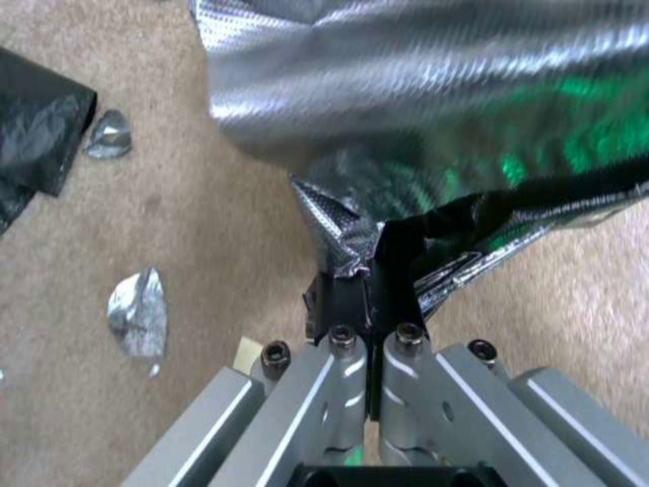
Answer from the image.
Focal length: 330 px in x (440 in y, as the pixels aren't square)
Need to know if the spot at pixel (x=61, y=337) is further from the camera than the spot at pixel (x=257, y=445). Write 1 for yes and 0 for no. 1
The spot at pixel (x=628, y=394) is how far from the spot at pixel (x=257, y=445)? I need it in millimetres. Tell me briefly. Looks like 397 millimeters.
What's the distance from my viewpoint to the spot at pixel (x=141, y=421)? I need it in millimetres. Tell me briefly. About 271 millimeters from the camera.
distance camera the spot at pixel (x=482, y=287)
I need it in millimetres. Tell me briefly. That's 323 millimeters.
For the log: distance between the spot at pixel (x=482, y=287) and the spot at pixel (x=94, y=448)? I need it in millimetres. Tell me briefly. Somewhere around 356 millimeters.
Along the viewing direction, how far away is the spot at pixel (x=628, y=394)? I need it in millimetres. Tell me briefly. Somewhere near 313 millimeters.
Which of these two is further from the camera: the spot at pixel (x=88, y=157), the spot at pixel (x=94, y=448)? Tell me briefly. The spot at pixel (x=88, y=157) is the farther one.
